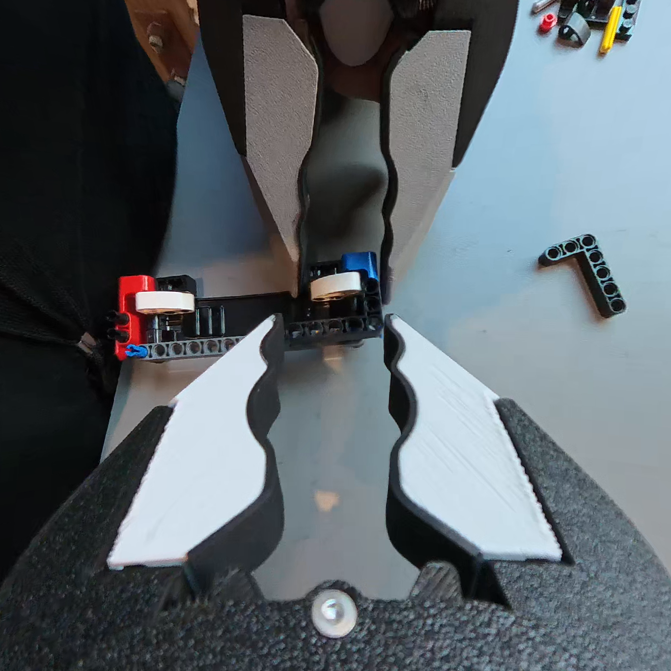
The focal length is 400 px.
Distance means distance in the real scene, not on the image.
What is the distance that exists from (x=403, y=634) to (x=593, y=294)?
0.183 metres

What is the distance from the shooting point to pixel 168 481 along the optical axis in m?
0.072

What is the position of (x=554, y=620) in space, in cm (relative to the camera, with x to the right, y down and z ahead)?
(3.0, 4.0, 5.2)

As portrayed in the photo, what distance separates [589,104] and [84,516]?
26.1cm

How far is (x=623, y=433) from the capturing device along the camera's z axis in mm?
171

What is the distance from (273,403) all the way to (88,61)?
0.164 meters

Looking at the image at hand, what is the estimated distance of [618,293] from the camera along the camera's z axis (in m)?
0.177

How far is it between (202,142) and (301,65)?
10.7cm

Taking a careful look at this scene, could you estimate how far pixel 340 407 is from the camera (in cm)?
18.7

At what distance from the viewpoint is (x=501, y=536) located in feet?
0.206

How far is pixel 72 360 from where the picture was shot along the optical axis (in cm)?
17.4

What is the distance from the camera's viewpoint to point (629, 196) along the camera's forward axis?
0.631ft

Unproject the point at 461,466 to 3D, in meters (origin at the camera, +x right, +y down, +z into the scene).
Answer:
(0.025, 0.026, 0.076)

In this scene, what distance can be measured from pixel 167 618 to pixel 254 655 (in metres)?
0.013

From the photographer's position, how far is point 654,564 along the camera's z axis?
0.193ft

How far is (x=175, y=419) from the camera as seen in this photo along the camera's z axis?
88 mm

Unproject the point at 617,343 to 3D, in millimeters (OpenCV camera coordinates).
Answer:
(128, 6, 179)
